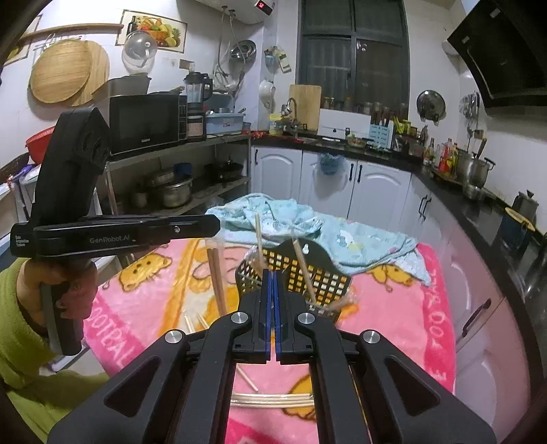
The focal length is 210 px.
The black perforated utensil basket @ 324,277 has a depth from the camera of 33.6 cm.
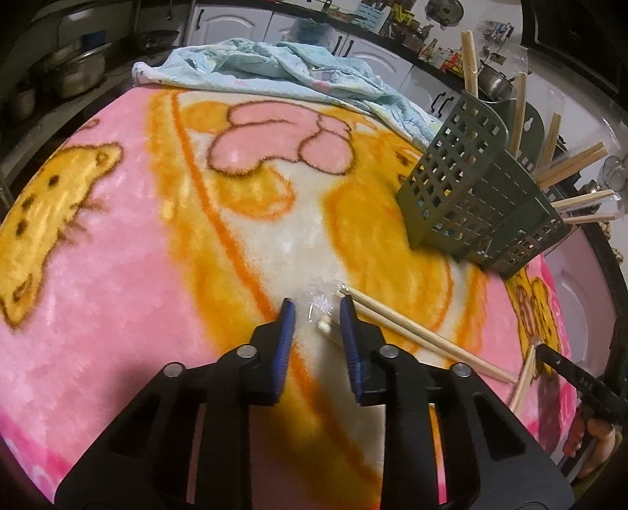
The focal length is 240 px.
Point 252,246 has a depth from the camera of 13.3 cm.
